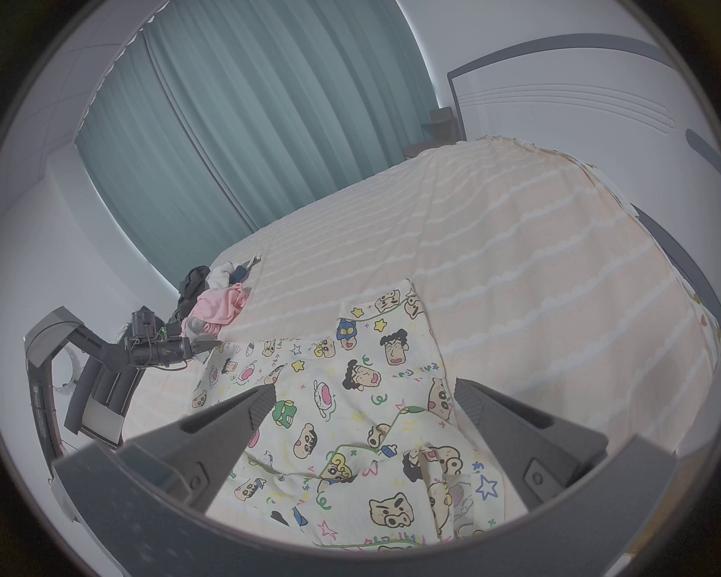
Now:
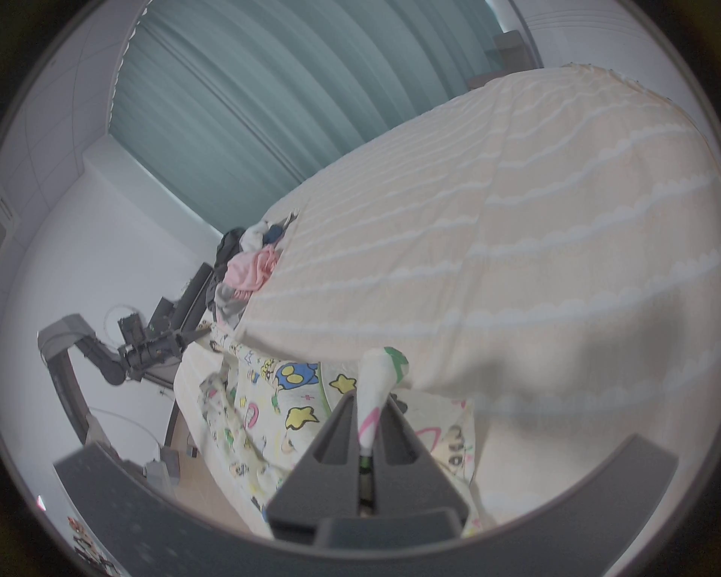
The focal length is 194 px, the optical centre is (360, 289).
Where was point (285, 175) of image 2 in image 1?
[237, 222]
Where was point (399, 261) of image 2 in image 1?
[366, 285]
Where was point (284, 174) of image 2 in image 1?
[236, 221]
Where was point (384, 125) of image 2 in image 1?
[332, 184]
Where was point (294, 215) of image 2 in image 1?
[257, 259]
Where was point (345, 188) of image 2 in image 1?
[306, 238]
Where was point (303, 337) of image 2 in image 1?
[295, 348]
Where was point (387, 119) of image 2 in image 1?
[335, 179]
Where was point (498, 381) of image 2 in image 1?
[442, 333]
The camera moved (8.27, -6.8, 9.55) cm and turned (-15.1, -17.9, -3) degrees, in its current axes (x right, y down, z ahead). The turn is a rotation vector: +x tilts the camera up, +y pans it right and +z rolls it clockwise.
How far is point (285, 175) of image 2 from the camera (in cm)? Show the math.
In image 1: (237, 222)
Lens distortion: too large to triangulate
Depth: about 146.6 cm
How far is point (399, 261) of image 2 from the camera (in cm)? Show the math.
In image 1: (366, 285)
Lens distortion: small
Corrected for the turn = (366, 285) rotated by (15.1, 17.9, 3) degrees = (433, 232)
Disparity in x = 433 - 399 = 34 px
Pixels from centre = 433 - 360 = 73 px
Depth = (focal length * move right - pixels from centre * move ahead) / disparity = (194 * 8.27 - 73 * 9.55) / 34 = (1604.38 - 697.15) / 34 = 907.23 / 34 = 26.7 cm
